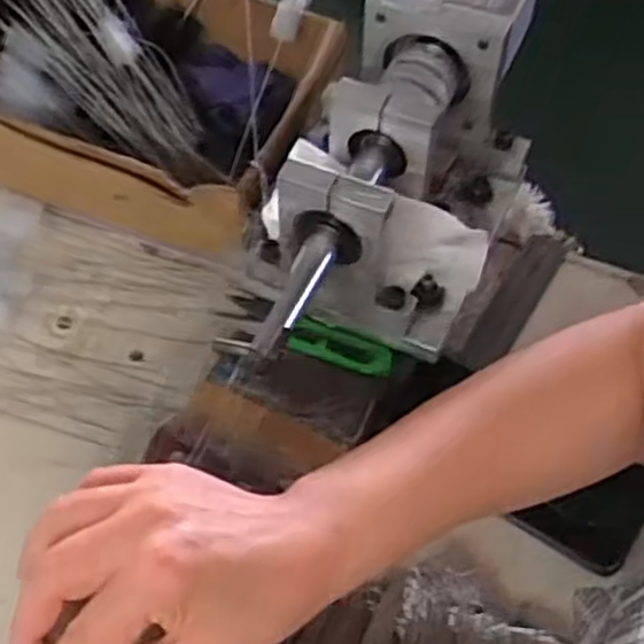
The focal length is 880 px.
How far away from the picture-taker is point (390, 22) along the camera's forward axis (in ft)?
1.749

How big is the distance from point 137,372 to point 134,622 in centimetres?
30.2

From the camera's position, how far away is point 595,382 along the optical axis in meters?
0.407

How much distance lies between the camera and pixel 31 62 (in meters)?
0.648

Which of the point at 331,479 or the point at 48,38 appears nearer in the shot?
the point at 331,479

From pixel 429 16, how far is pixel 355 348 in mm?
203

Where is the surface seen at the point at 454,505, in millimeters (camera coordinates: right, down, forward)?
(55, 77, 375)

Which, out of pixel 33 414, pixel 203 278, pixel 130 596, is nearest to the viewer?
pixel 130 596

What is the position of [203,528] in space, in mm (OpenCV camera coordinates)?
(-45, 78, 328)

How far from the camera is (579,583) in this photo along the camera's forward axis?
516mm

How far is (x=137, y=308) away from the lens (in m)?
0.629

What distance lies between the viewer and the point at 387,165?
516mm

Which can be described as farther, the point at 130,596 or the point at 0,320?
the point at 0,320

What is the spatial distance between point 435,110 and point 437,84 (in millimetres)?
49

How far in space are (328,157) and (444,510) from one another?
0.236 metres

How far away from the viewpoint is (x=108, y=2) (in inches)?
26.52

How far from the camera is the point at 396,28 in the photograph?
21.04 inches

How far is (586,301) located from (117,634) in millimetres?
433

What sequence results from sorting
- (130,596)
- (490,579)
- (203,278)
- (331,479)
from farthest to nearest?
1. (203,278)
2. (490,579)
3. (331,479)
4. (130,596)

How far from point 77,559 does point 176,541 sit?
4.3 cm

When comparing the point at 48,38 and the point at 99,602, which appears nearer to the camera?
the point at 99,602

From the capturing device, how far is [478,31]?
1.701 feet

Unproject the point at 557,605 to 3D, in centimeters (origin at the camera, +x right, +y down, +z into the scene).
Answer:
(13.2, 16.1, 51.3)
